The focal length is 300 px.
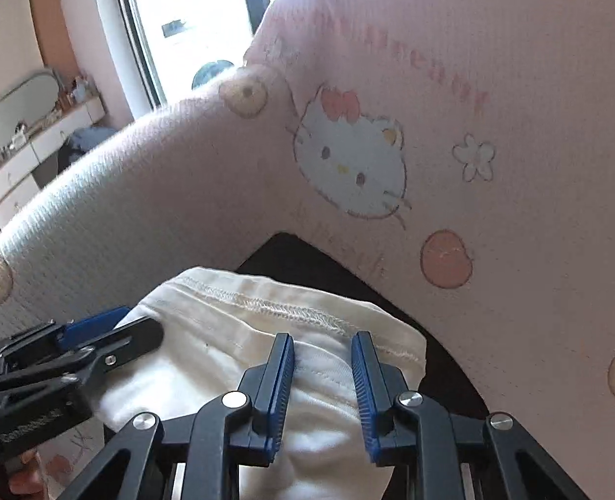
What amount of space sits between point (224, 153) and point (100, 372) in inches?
11.16

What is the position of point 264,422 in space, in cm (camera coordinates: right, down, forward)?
(-1.2, 4.6, 7.1)

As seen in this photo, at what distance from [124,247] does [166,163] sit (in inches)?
3.88

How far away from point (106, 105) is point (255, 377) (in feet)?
5.874

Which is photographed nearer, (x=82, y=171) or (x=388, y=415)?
(x=388, y=415)

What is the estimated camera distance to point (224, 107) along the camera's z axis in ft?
1.103

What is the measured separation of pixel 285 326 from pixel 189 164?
0.255m

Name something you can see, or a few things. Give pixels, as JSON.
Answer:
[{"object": "pink bed", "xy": [546, 119]}]

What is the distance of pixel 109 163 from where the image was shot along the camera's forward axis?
253 millimetres

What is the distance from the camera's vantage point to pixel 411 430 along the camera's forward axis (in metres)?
0.067

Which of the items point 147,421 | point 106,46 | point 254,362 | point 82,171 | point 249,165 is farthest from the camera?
point 106,46

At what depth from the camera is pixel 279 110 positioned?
385 mm

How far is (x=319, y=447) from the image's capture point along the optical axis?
0.285 feet

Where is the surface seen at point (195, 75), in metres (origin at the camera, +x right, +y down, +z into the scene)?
(-0.661, -1.010, 1.454)

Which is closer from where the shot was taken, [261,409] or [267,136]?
[261,409]

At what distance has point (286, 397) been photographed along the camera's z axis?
94 millimetres

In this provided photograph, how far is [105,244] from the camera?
9.93 inches

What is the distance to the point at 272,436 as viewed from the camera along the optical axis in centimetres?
6.9
